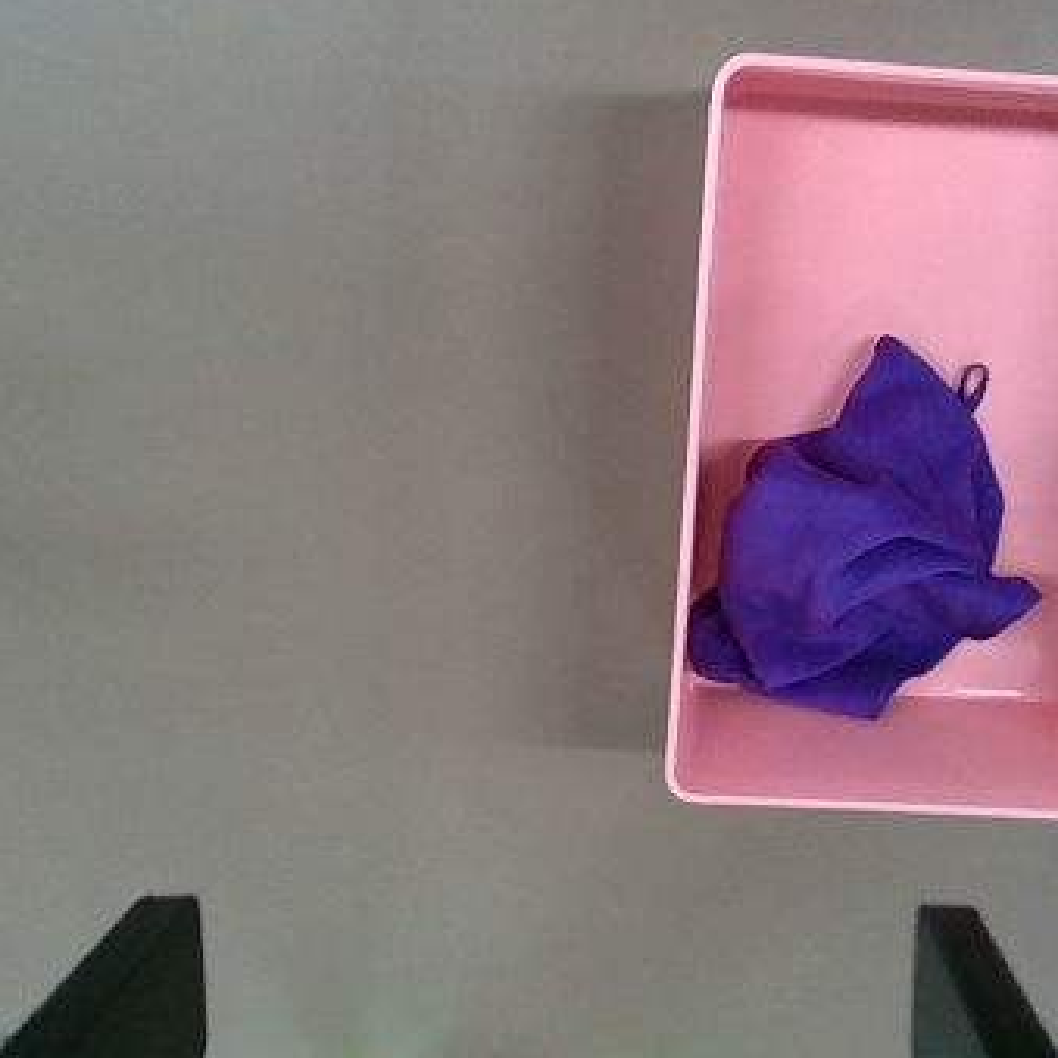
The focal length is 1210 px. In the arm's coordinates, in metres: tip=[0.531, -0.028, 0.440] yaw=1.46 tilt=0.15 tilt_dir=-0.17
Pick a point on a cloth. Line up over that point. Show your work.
Cloth: pixel (869, 516)
Spot straight below the gripper: (626, 368)
Offset right in the picture ≈ 0.110 m
Offset up in the picture ≈ -0.059 m
Picture right, in the arm's axes = (cos(yaw), sin(yaw)) = (cos(1.46), sin(1.46)) = (0.111, 0.994)
Picture up, in the arm's axes = (-sin(yaw), cos(yaw)) = (-0.994, 0.111)
Move = offset right · picture right + offset up · picture up = 0.110 · (0.111, 0.994) + (-0.059) · (-0.994, 0.111) = (0.071, 0.103) m
Target = tip + move = (0.531, -0.028) + (0.071, 0.103) = (0.602, 0.075) m
Distance to move = √(0.071² + 0.103²) = 0.125 m
Lined up before moving (within 0.02 m)? 0.125 ≥ 0.02, so no
